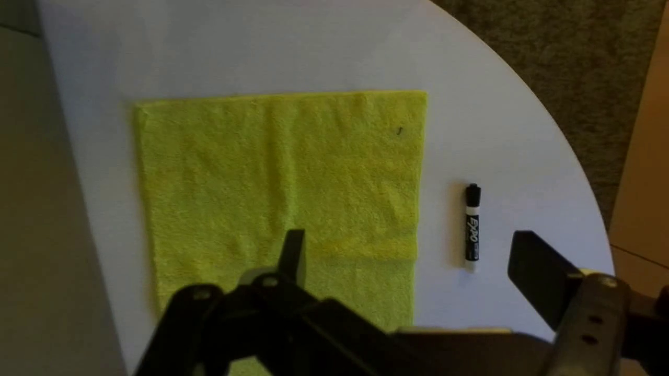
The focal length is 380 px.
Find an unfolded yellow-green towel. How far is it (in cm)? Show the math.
Position in the image: (334, 178)
Opposite edges: (141, 195), (419, 211)
Apparent span = sqrt((419 - 141)**2 + (211 - 195)**2) = 278 px
Real span ~ 32.0 cm
Depth = focal length * real span / apparent span = 380 * 32.0 / 278 = 43.7 cm
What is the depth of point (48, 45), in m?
0.36
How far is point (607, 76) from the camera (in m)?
1.37
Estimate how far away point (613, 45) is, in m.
1.34
